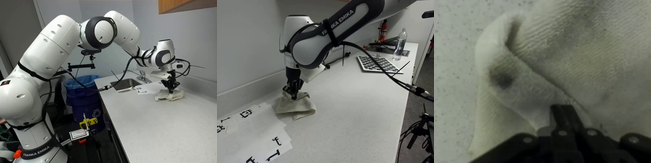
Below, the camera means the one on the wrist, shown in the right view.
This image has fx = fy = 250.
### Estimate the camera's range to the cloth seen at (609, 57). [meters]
0.174 m

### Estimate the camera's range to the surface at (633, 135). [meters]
0.127 m

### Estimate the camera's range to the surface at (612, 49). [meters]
0.172 m

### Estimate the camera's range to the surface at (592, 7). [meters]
0.159 m

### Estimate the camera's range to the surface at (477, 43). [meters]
0.166 m

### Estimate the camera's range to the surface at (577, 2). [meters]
0.154 m

